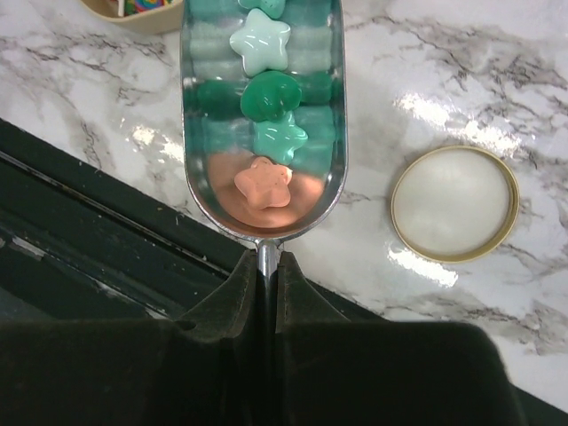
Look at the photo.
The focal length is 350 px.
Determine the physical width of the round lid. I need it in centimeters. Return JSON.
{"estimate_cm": 8.8}
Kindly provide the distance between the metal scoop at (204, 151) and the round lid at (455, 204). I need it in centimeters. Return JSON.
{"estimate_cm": 20.4}
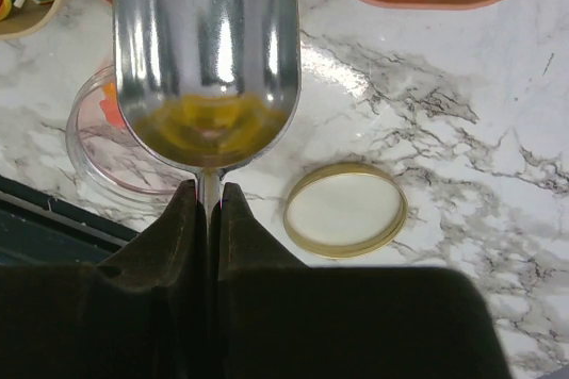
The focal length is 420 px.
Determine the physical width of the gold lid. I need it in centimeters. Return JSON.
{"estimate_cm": 8.8}
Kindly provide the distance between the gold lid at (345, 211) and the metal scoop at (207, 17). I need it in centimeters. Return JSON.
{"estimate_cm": 22.3}
